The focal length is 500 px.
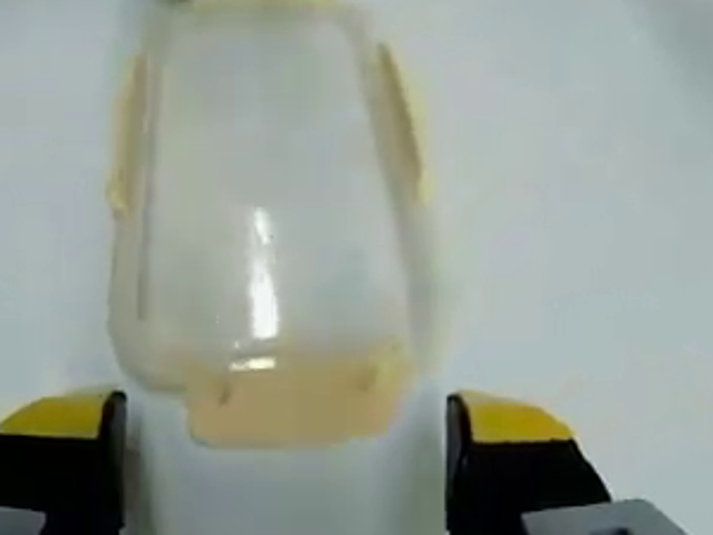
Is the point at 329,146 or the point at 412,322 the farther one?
the point at 329,146

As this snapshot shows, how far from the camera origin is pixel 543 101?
22.6 centimetres

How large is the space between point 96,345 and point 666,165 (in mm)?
270

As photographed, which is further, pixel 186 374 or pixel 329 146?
pixel 329 146

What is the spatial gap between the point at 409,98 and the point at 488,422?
14.8 centimetres

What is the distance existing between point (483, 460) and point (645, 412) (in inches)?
4.71

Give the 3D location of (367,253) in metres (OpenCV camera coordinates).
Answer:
(0.004, -0.005, 0.175)

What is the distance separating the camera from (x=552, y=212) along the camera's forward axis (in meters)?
0.198

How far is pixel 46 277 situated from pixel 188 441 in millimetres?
74

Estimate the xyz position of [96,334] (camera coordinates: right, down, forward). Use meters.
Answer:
(-0.082, 0.024, 0.146)

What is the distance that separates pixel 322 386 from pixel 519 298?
0.078 m

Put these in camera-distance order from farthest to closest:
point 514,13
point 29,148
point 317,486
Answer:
point 514,13
point 29,148
point 317,486

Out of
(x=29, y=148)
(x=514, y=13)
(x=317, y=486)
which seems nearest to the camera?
(x=317, y=486)

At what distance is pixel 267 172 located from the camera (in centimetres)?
18.0

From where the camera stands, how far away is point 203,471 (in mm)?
137

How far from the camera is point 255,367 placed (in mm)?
151

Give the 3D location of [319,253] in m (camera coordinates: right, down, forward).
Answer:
(-0.012, -0.005, 0.171)

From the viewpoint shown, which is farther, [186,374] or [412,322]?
[412,322]

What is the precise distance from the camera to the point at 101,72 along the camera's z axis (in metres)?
0.188

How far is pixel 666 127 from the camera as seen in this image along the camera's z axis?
24.0 cm

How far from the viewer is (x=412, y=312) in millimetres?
169

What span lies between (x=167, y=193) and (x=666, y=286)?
21.1 cm

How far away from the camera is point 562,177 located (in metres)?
0.207
